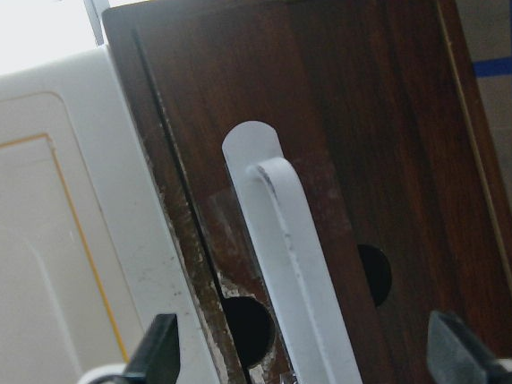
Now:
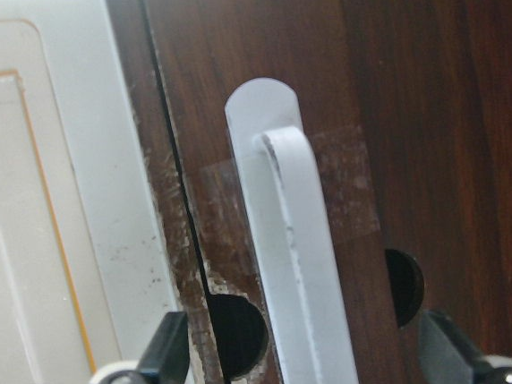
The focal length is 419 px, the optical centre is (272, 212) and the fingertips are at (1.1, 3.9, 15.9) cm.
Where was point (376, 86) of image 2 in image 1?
[335, 117]
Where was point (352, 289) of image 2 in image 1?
[336, 279]
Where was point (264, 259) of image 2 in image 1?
[265, 264]
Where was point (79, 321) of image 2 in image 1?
[116, 334]
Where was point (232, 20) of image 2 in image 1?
[220, 78]
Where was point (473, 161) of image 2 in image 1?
[416, 167]
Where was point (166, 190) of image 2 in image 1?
[179, 217]
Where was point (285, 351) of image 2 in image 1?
[290, 336]
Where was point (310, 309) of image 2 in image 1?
[310, 296]
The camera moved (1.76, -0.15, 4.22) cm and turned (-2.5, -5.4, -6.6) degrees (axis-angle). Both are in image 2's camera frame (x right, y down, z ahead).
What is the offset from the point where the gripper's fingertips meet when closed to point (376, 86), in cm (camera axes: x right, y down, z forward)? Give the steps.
Match in image 1: (335, 117)
Lens distortion: small
Without the rotation = (335, 117) rotated by (2.5, 5.4, 6.6) degrees = (389, 106)
Shift in y = 106 - 86 = 20 px
Pixels from centre = 106 - 212 = -106 px
Depth = (focal length * move down - pixels from centre * move ahead) / shift = (419 * (-0.15) - (-106) * 4.22) / 20 = (-62.85 - (-447.32)) / 20 = 384.47 / 20 = 19.2 cm
Right of the camera = (x - centre x) * depth / focal length = (376 - 272) * 19.2 / 419 = 4.8 cm
Down from the camera = (y - centre y) * depth / focal length = (86 - 212) * 19.2 / 419 = -5.8 cm
From the fingertips = (right, down, depth) - fingertips = (4.8, -5.8, 19.2) - (1.1, 3.9, 15.9) = (3.7, -9.7, 3.3) cm
Would the fingertips close on that exact spot? no
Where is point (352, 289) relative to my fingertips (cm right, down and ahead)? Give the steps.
Match in image 1: (336, 279)
Lens distortion: small
Without the rotation = (336, 279) rotated by (2.5, 5.4, 6.6) degrees = (369, 271)
Shift in y = 271 - 289 = -18 px
Pixels from centre = 271 - 212 = 59 px
Depth = (focal length * move down - pixels from centre * move ahead) / shift = (419 * (-0.15) - 59 * 4.22) / (-18) = (-62.85 - 248.98) / (-18) = -311.83 / (-18) = 17.3 cm
Right of the camera = (x - centre x) * depth / focal length = (352 - 272) * 17.3 / 419 = 3.3 cm
Down from the camera = (y - centre y) * depth / focal length = (289 - 212) * 17.3 / 419 = 3.2 cm
From the fingertips = (right, down, depth) - fingertips = (3.3, 3.2, 17.3) - (1.1, 3.9, 15.9) = (2.2, -0.7, 1.4) cm
Would the fingertips close on that exact spot? no
